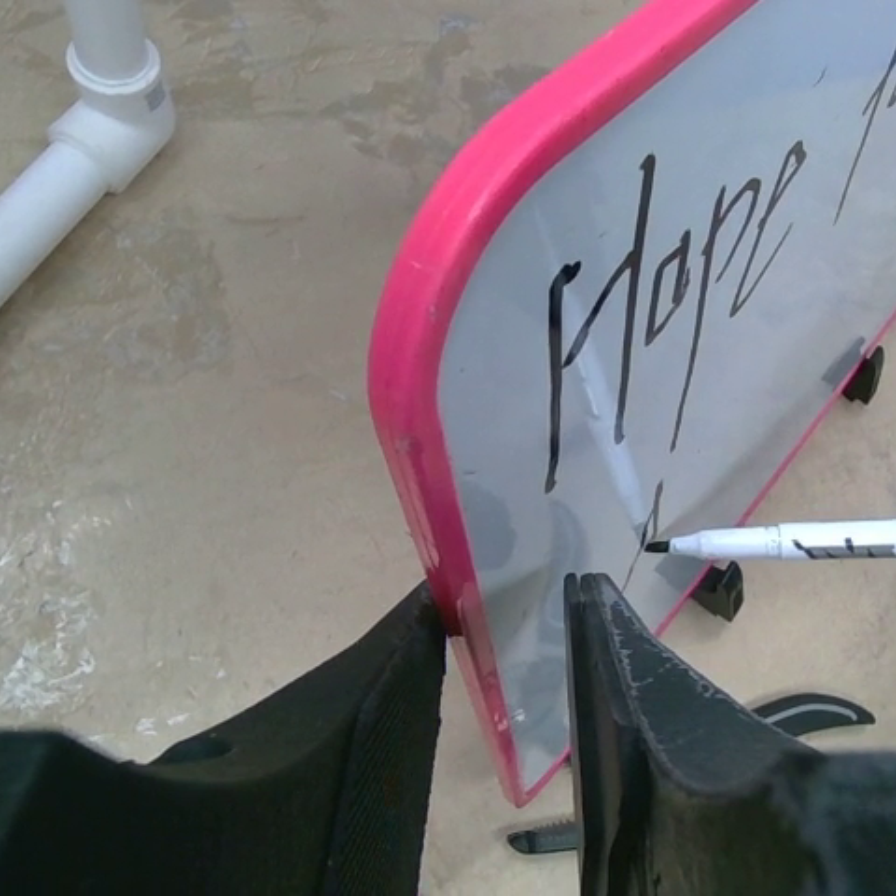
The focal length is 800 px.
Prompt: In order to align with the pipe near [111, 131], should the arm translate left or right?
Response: left

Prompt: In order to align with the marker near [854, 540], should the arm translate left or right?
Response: right

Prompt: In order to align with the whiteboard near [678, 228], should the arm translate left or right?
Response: right

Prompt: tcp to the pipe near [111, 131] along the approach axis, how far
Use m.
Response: 0.233 m

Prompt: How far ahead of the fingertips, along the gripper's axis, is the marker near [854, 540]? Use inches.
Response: 1.5 in

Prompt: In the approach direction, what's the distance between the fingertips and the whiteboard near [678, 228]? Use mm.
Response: 22 mm

